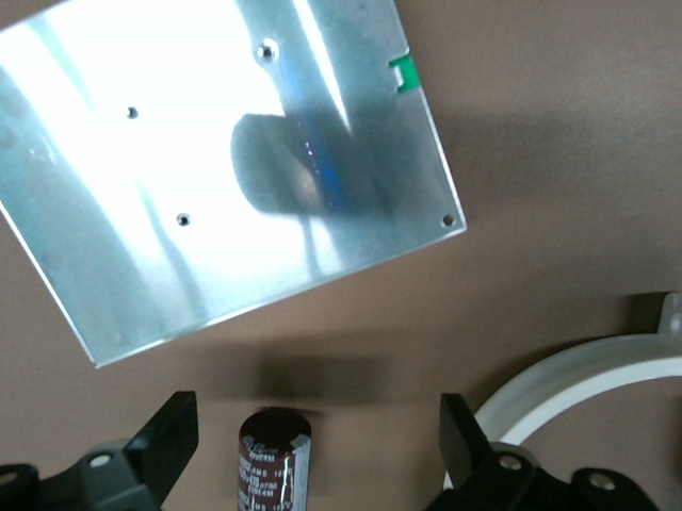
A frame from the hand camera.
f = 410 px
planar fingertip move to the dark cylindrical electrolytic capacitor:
left: 1.8 cm and down: 0.9 cm
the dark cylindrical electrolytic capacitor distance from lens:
16.7 cm
